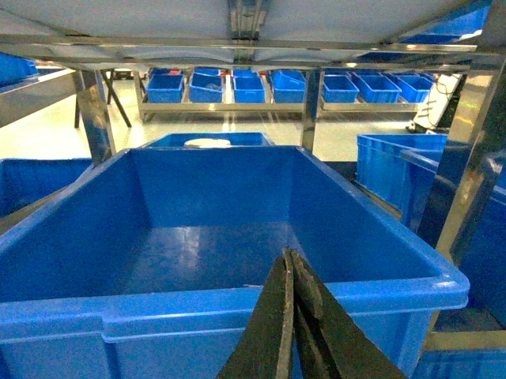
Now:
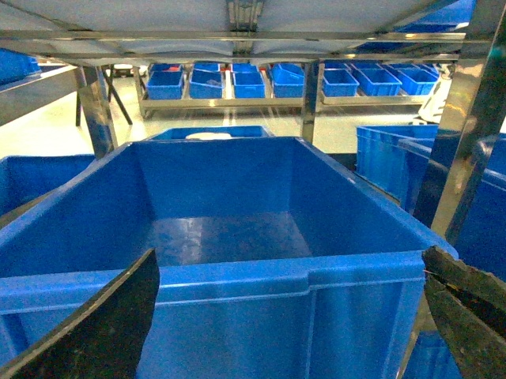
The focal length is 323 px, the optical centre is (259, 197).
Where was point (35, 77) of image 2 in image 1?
[33, 80]
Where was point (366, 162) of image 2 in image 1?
[366, 171]
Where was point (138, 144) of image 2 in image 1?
[136, 151]
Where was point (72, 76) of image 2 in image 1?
[70, 79]
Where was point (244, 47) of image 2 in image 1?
[245, 55]
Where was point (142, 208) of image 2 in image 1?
[139, 217]
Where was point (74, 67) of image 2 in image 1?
[73, 71]
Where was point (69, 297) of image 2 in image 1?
[54, 326]
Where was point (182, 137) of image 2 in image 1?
[180, 144]
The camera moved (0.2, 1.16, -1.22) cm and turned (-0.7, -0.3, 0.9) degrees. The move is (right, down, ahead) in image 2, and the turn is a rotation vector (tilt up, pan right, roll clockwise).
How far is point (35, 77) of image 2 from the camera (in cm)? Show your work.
Same point in image 1: (33, 80)
Lens distortion: small
Corrected for the turn = (33, 80) rotated by (0.7, 0.3, -0.9) degrees = (33, 80)
Disparity in y = 80 - 77 = 3 px, too small to triangulate
Depth: about 73.8 cm
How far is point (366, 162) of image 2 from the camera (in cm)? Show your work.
Same point in image 1: (366, 171)
Lens distortion: small
Corrected for the turn = (366, 171) rotated by (0.7, 0.3, -0.9) degrees = (368, 165)
Disparity in y = 165 - 162 = 3 px, too small to triangulate
Depth: about 100.8 cm
